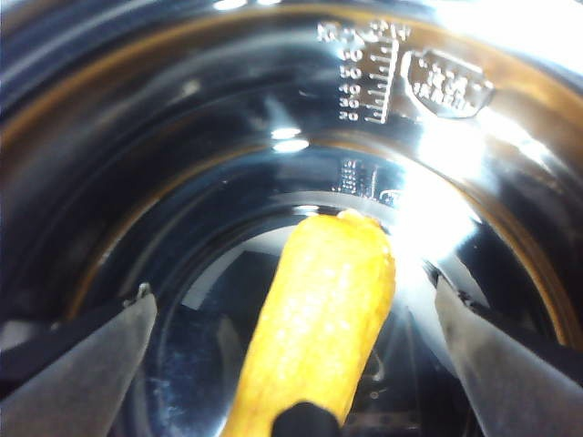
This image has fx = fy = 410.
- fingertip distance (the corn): 1.9 cm.
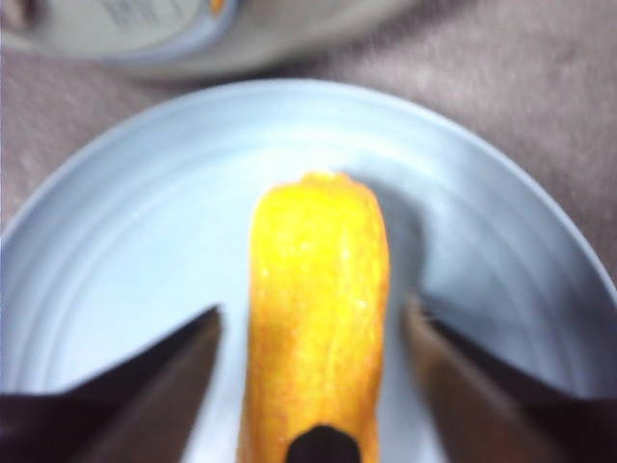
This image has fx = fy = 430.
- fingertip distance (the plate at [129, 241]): 7.4 cm.
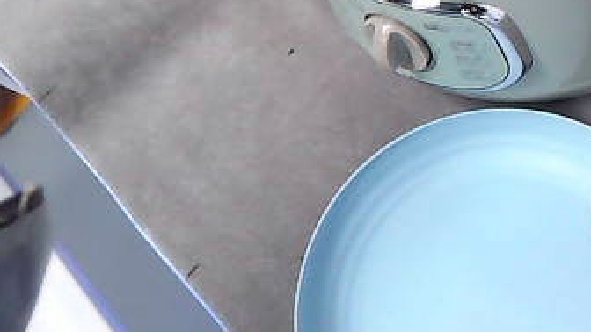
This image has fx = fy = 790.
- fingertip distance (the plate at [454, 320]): 29.1 cm.
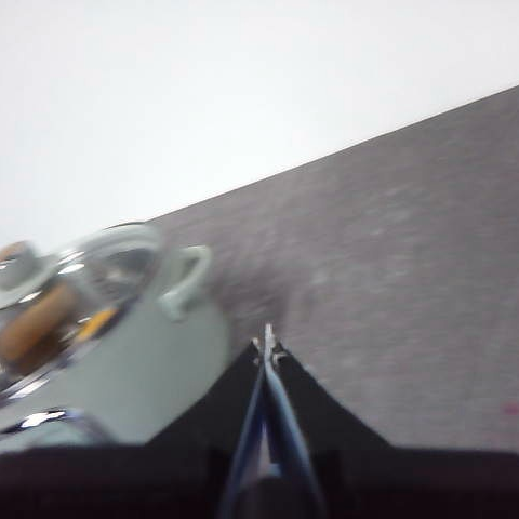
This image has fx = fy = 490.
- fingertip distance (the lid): 44.3 cm.
